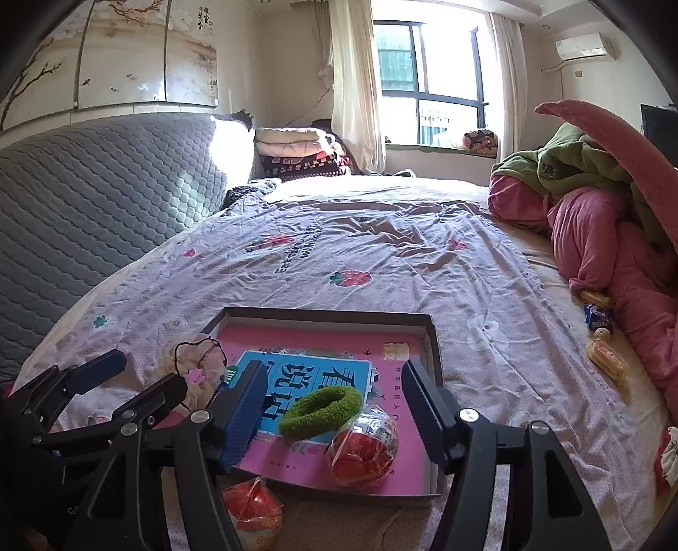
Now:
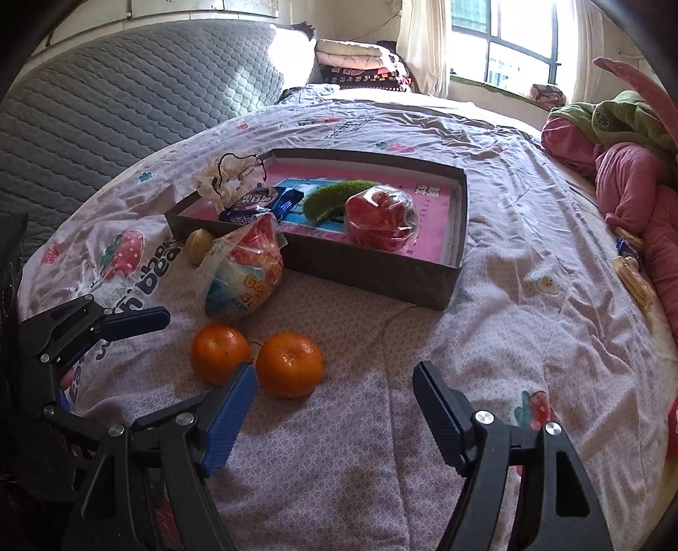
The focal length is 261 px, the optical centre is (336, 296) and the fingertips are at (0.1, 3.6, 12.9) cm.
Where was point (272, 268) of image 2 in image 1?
[276, 524]
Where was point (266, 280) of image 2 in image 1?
[273, 533]
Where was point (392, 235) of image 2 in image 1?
[378, 477]
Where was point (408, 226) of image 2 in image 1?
[391, 457]
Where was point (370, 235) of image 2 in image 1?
[357, 484]
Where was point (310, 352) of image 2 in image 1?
out of view
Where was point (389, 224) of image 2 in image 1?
[374, 472]
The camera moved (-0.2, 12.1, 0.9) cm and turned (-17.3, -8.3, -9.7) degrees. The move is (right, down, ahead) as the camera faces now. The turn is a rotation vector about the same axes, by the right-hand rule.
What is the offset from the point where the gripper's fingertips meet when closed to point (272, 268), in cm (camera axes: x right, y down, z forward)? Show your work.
Match in image 1: (276, 524)
Lens distortion: too large to triangulate
Depth ≈ 16.0 cm
Right of the camera = (x - centre x) × depth / focal length = (272 - 336) × 16.0 / 261 = -3.9 cm
Down from the camera = (y - centre y) × depth / focal length = (268 - 296) × 16.0 / 261 = -1.7 cm
From the fingertips = (right, down, depth) - fingertips = (-3.9, -1.7, 16.0) - (0.1, 3.6, 12.9) = (-4.0, -5.3, 3.1) cm
Between the fingers? no
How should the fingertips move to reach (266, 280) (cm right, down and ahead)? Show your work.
Match in image 1: (273, 533)
Lens distortion: too large to triangulate
Depth ≈ 15.9 cm
Right of the camera = (x - centre x) × depth / focal length = (266 - 336) × 15.9 / 261 = -4.3 cm
Down from the camera = (y - centre y) × depth / focal length = (280 - 296) × 15.9 / 261 = -1.0 cm
From the fingertips = (right, down, depth) - fingertips = (-4.3, -1.0, 15.9) - (0.1, 3.6, 12.9) = (-4.4, -4.6, 3.0) cm
Between the fingers? no
